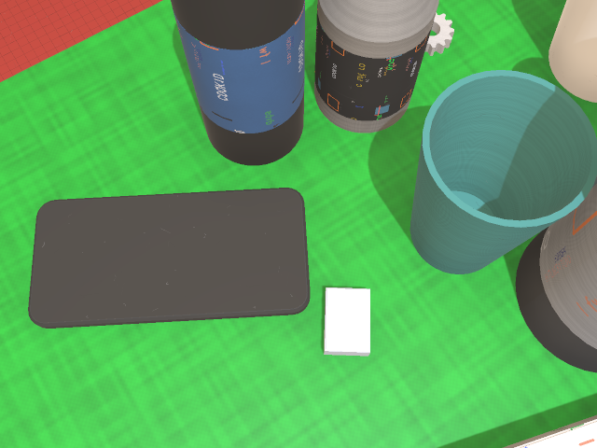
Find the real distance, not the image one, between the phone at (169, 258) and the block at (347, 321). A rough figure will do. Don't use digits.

ten centimetres

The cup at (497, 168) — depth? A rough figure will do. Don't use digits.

thirty-five centimetres

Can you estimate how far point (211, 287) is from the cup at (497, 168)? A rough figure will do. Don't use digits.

seventeen centimetres

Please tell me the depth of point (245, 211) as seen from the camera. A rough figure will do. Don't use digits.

thirty-eight centimetres

